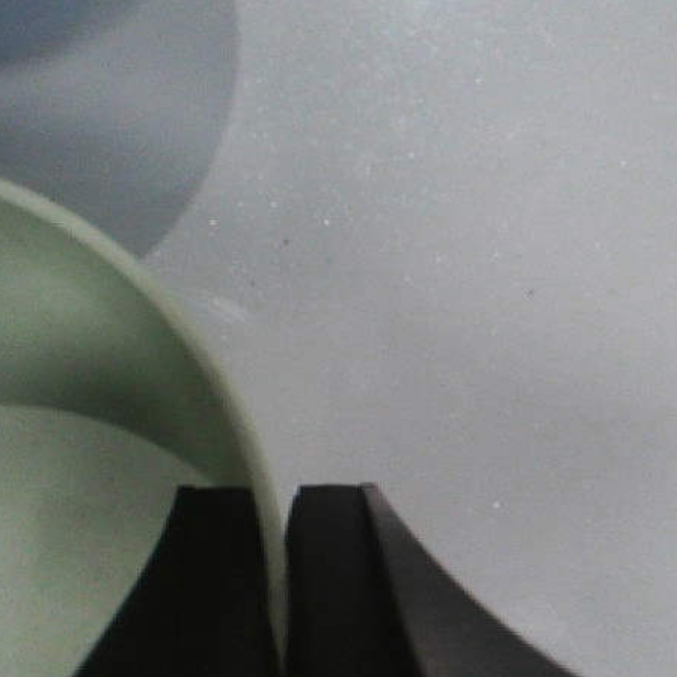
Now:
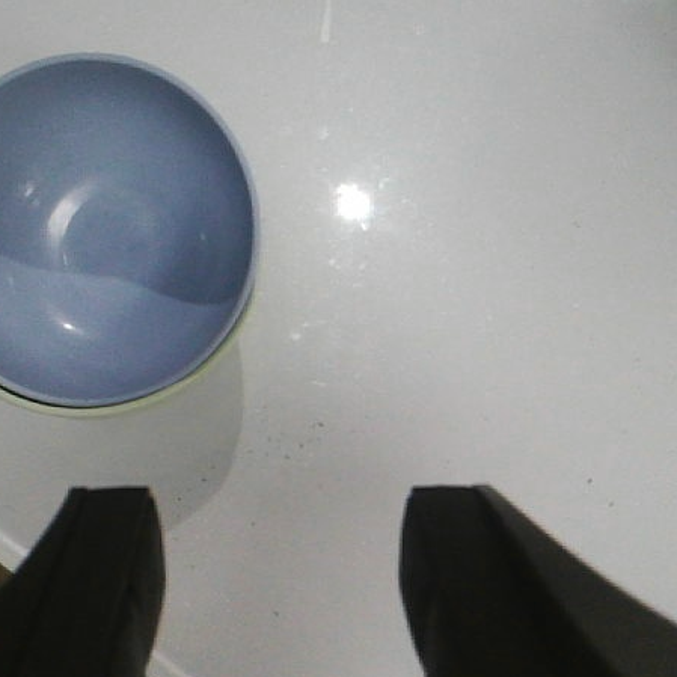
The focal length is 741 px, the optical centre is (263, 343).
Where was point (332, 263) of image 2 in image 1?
[450, 309]
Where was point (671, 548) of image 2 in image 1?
out of view
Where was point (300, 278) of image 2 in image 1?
[386, 356]
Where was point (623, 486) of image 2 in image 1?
out of view
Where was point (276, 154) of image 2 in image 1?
[290, 66]
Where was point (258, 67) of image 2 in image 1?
out of view
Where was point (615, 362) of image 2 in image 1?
out of view
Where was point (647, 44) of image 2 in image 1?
out of view
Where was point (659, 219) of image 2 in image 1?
out of view
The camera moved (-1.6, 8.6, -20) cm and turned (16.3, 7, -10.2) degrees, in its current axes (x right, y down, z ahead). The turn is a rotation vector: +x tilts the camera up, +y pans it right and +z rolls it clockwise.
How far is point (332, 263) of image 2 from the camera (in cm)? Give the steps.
In image 1: (450, 309)
Lens distortion: small
Corrected for the turn = (450, 309) rotated by (-16.3, -7, 10.2) degrees = (345, 547)
Shift in y = 547 − 263 = 284 px
Pixels from centre = 547 − 343 = 204 px
Depth = (focal length × move down − pixels from centre × move ahead) / shift = (741 × 8.6 − 204 × (-20)) / 284 = (6372.6 − (-4080)) / 284 = 10452.6 / 284 = 36.8 cm
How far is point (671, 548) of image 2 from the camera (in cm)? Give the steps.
In image 1: out of view, so can't triangulate
Depth by eye ≈ 31.8 cm
